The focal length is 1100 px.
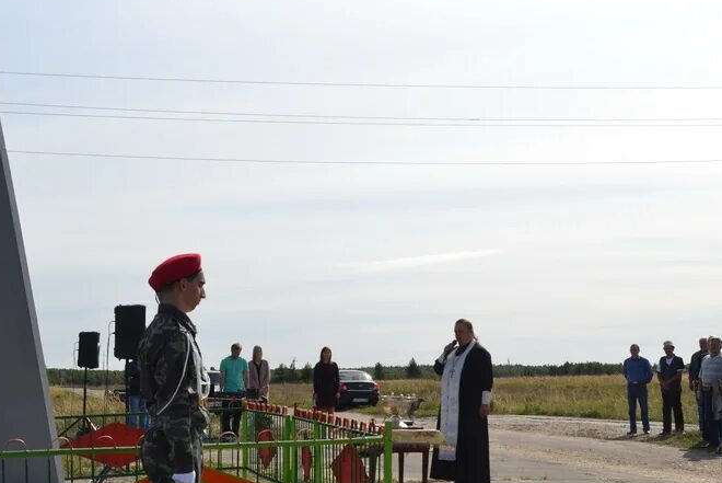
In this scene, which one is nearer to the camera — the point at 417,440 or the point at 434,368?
the point at 417,440

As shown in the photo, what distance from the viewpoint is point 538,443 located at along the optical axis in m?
20.6

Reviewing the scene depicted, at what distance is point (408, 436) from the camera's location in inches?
444

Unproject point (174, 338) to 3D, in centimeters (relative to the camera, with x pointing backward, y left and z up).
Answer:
(-591, 100, -52)

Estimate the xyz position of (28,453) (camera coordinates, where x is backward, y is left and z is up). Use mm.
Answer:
(-6425, 1936, -1240)

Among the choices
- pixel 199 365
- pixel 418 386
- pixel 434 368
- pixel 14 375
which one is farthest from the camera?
pixel 418 386

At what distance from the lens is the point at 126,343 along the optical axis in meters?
18.3

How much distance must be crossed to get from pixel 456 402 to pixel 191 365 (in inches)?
282

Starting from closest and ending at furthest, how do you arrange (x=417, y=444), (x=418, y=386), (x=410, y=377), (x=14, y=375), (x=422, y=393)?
(x=14, y=375) → (x=417, y=444) → (x=422, y=393) → (x=418, y=386) → (x=410, y=377)

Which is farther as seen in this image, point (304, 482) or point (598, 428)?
point (598, 428)

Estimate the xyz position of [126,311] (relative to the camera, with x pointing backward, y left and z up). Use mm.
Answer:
(-18615, 3958, -1187)

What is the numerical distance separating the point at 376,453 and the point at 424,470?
234cm

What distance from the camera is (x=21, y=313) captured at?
900cm

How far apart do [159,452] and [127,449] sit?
935 mm

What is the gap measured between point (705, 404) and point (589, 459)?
9.03ft

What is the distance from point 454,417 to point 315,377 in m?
7.54

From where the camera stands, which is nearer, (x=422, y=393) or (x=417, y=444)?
(x=417, y=444)

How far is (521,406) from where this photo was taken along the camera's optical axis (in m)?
33.6

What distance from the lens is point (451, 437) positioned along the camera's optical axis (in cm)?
1276

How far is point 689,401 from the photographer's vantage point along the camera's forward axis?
30161 millimetres

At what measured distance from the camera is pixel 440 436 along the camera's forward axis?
11561mm

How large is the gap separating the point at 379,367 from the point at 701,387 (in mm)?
54527

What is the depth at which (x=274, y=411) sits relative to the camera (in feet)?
39.4
